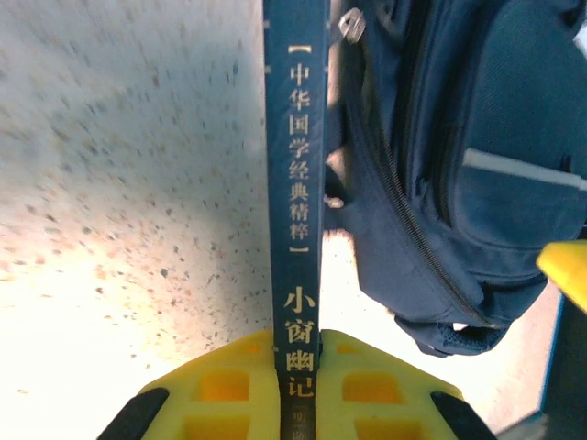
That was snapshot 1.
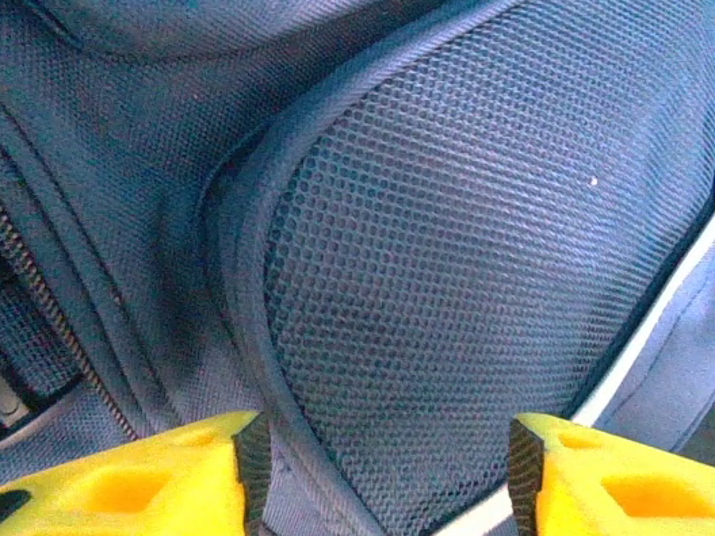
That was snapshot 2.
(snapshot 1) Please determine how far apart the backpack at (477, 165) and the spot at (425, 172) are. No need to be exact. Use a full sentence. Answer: A straight line from the backpack at (477, 165) to the spot at (425, 172) would be 0.03 meters long.
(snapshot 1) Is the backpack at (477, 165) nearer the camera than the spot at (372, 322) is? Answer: yep
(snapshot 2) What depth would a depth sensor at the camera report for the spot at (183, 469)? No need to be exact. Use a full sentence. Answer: Along the camera's viewing axis, the spot at (183, 469) is 0.07 meters out.
